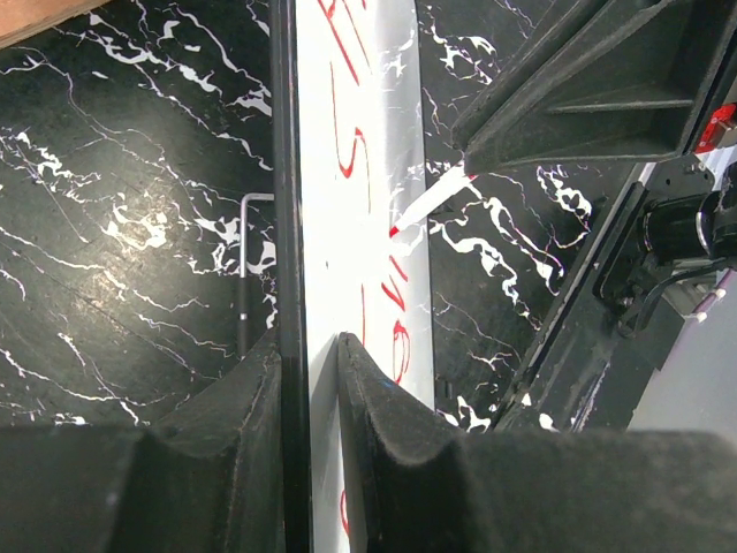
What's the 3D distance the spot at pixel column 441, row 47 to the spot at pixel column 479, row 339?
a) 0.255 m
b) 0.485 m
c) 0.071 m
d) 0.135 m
a
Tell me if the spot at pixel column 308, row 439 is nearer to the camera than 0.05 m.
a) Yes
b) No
b
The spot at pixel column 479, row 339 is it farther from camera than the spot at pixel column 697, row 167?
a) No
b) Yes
a
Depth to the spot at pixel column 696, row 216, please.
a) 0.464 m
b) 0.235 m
a
